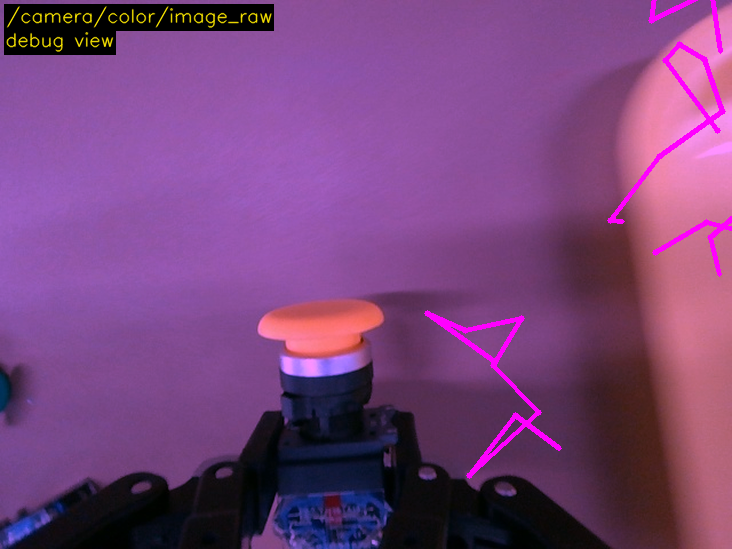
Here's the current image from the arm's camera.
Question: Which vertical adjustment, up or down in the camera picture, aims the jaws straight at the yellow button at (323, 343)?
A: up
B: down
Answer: A

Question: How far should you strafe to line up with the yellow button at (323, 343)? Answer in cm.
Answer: left by 0.3 cm

